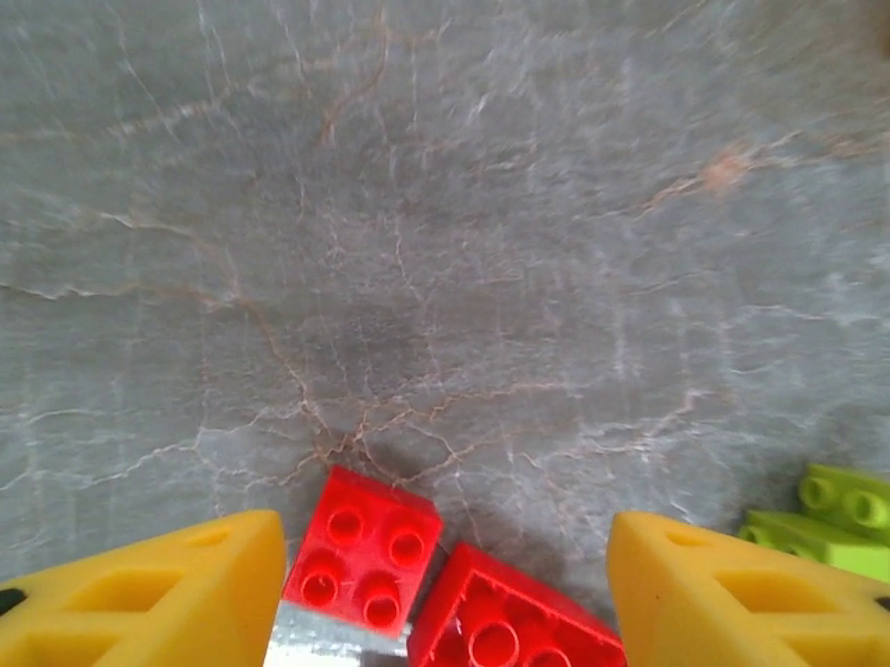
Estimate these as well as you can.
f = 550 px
[request] To drag a cursor across this photo from the studs-up lime brick located at (844, 499) to the red lego located at (369, 541), which way would you move the mouse, left or right?
[reply] Left.
[request] After turning the image 90 degrees counterclockwise, is the studs-up lime brick located at (844, 499) below or above the red lego located at (369, 541)?
[reply] Above.
